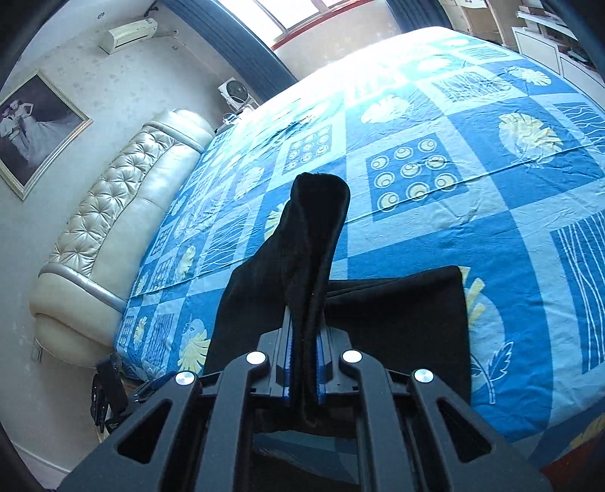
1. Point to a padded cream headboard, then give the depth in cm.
x=114, y=212, 97.6 centimeters
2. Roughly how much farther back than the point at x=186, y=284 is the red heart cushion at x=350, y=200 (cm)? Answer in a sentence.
I can't answer that: there isn't a red heart cushion in the photo.
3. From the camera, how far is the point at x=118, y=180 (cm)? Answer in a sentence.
The distance between the camera and the point at x=118, y=180 comes out to 103.7 centimeters.
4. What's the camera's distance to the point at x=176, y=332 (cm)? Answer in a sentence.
In camera coordinates, the point at x=176, y=332 has a depth of 47.9 centimeters.
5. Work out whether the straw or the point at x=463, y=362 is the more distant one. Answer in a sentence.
I can't spot any straw.
